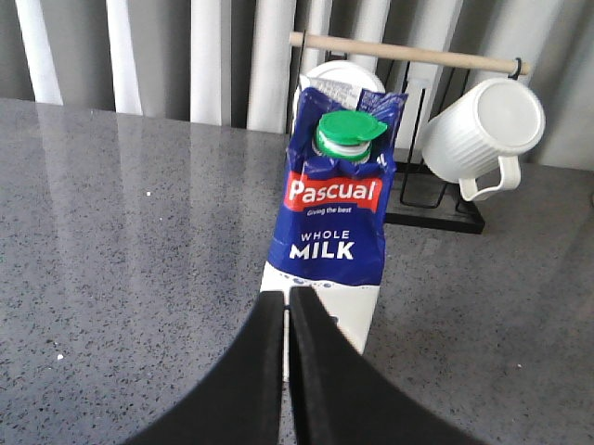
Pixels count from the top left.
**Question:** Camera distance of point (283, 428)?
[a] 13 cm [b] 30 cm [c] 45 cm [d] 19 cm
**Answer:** b

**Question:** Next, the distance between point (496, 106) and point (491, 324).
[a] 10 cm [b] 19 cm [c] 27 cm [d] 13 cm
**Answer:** b

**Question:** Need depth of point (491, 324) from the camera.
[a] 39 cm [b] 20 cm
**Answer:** a

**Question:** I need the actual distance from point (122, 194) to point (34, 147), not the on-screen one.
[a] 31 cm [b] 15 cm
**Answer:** b

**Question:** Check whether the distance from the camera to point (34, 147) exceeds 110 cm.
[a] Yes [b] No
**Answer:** b

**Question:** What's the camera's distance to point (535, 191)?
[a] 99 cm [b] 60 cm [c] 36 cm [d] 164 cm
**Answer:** b

